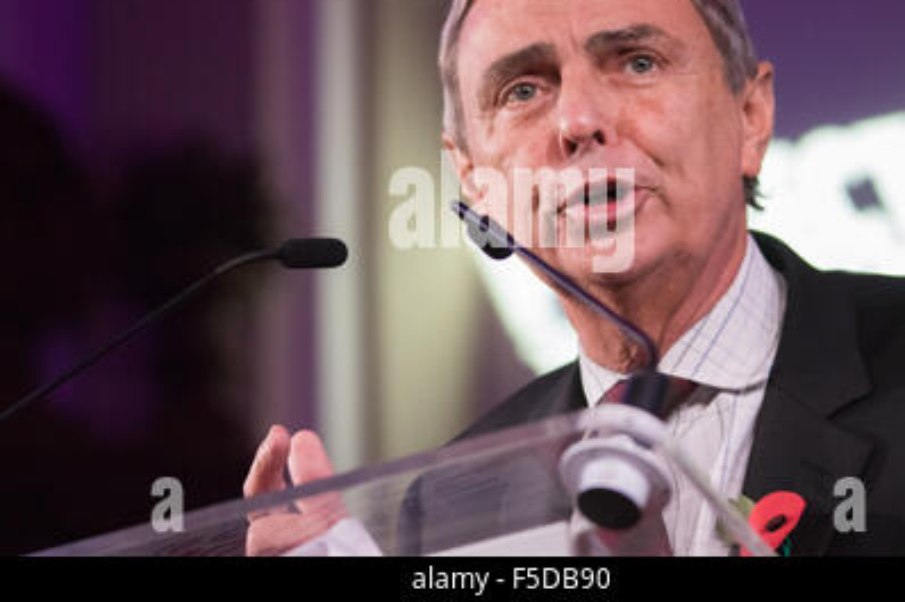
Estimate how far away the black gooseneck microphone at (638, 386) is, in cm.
206.8
